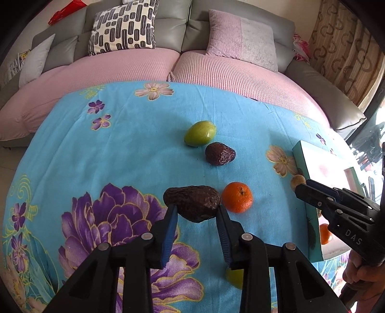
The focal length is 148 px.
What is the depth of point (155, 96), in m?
0.282
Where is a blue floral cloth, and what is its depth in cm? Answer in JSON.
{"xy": [135, 149], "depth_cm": 20.4}
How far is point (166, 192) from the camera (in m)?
0.130
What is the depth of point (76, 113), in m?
0.222
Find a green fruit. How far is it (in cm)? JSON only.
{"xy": [200, 133], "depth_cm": 21.1}
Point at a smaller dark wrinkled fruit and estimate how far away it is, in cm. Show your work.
Position in the image: (220, 154)
Endpoints: (205, 148), (231, 161)
Apparent size = √((231 − 205)² + (161 − 148)²) = 29 px
Real size ≈ 4.2 cm
Distance from the camera = focal length × real size ÷ apparent size = 148 × 4.2 ÷ 29 = 21.4 cm
